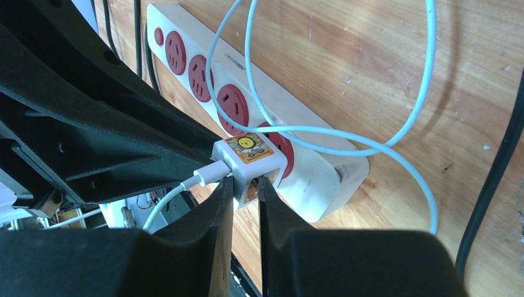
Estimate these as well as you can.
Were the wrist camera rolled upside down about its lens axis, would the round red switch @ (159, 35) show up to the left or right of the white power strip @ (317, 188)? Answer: Right.
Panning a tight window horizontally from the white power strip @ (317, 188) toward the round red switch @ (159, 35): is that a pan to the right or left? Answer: Left.
